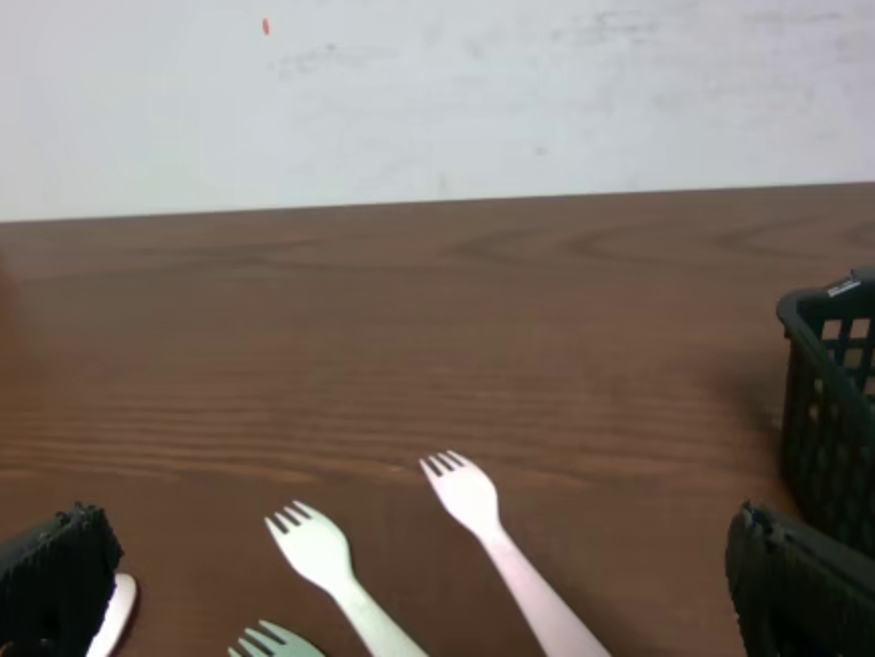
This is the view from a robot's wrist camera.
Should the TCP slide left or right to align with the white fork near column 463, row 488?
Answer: That's right.
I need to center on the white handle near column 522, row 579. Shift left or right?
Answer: Right!
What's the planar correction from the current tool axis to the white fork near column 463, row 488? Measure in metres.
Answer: It's 0.024 metres right and 0.142 metres down.
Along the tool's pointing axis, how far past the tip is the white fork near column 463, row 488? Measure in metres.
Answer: Around 0.174 metres to go.
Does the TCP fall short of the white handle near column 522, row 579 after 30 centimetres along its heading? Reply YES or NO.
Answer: NO
